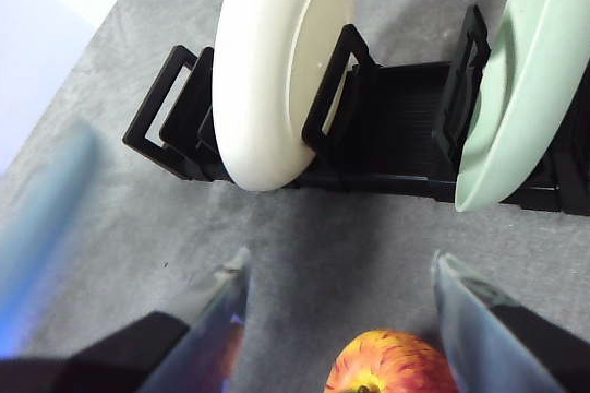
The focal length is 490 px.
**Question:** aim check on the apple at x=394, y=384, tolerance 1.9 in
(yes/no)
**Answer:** No.

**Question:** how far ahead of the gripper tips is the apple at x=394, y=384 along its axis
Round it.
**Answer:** 3 in.

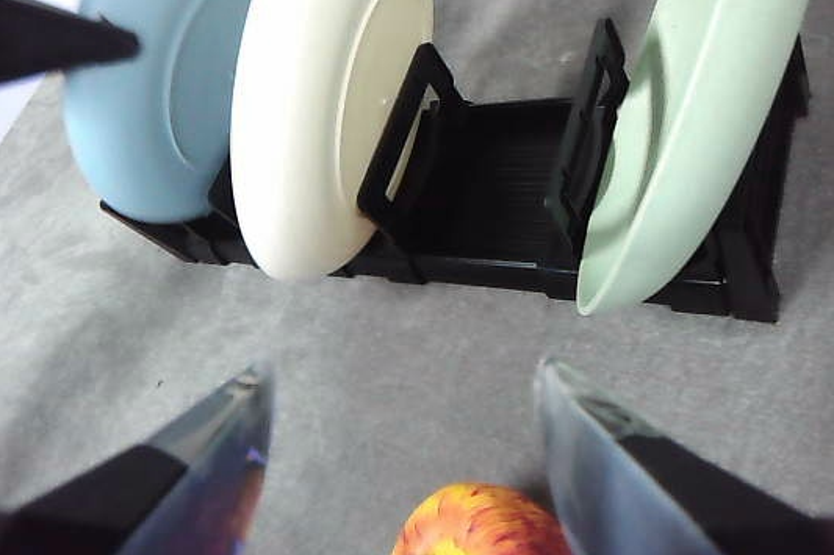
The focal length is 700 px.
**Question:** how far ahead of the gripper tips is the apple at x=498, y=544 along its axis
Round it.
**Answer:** 3 in.

